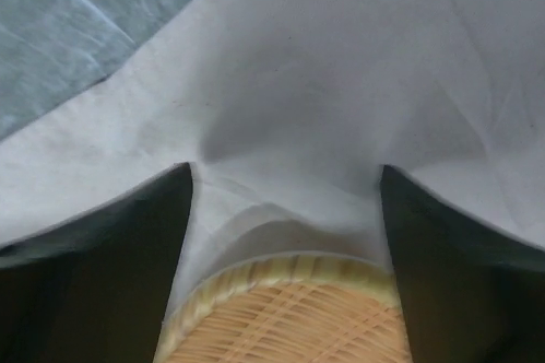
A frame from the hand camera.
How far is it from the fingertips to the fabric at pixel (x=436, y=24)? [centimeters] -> About 7.0 centimetres straight-line.
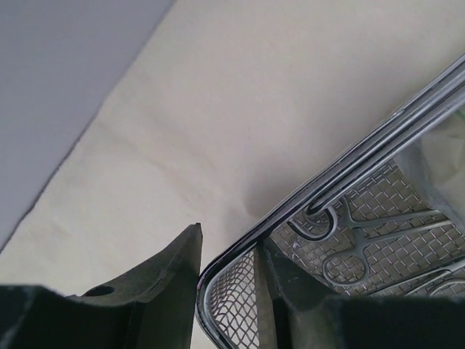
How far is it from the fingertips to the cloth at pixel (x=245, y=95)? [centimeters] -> About 8.3 centimetres straight-line.
